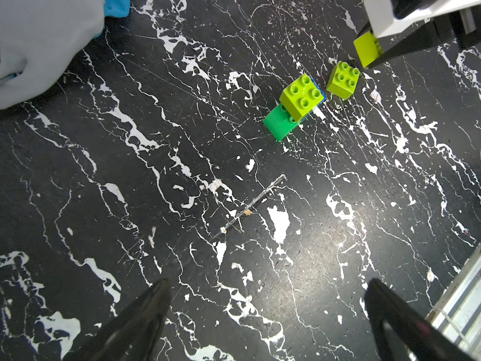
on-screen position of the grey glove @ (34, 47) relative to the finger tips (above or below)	above
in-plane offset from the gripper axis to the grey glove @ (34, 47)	left by 8.9 inches, then up by 4.2 inches
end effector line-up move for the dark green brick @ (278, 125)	right by 0.4 inches, then up by 1.3 inches
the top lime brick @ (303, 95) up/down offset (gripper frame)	up by 2.6 inches
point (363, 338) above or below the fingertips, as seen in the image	below
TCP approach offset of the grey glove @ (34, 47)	6.4 inches
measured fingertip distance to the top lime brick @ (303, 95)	6.7 inches
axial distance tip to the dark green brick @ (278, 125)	6.9 inches
